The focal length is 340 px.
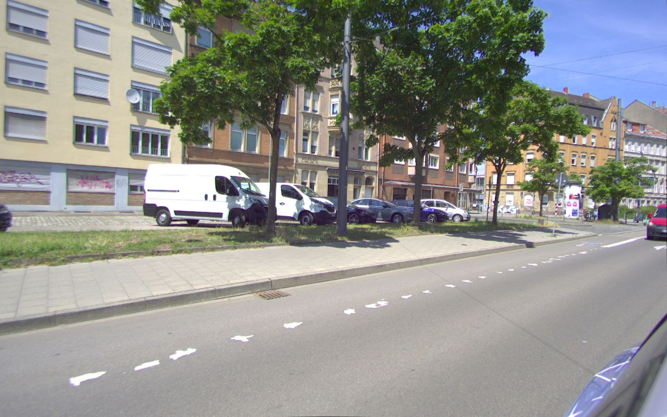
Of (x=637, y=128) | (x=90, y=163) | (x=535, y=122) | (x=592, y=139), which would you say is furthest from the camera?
(x=637, y=128)

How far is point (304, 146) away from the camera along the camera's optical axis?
31.4 meters

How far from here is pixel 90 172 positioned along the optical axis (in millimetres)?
21036

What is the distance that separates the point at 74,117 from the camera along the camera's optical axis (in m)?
20.4

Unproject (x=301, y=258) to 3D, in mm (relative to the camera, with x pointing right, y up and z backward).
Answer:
(-626, -1180, -7919)

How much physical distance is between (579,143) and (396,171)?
40.8 meters

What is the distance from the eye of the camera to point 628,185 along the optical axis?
30681 millimetres

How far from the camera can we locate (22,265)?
6.14m

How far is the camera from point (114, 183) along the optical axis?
21836mm

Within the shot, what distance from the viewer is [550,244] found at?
1358 centimetres

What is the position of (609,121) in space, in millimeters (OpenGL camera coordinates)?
(49055, 13949, -60342)

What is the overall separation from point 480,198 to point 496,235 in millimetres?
69619

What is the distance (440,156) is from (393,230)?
31.5 meters

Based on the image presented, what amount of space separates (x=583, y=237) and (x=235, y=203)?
54.0ft

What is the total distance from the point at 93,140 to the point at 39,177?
3.44 metres

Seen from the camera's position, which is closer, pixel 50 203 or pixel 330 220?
pixel 330 220

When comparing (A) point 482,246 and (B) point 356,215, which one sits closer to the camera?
(A) point 482,246

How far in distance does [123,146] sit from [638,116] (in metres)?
93.2

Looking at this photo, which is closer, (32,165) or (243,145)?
(32,165)

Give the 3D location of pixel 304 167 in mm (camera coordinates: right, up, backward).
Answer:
(-2225, 3214, -31154)

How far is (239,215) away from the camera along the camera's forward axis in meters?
12.9

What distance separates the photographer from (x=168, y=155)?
23832 millimetres

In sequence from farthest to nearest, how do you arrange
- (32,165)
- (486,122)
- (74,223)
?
(32,165) > (486,122) > (74,223)
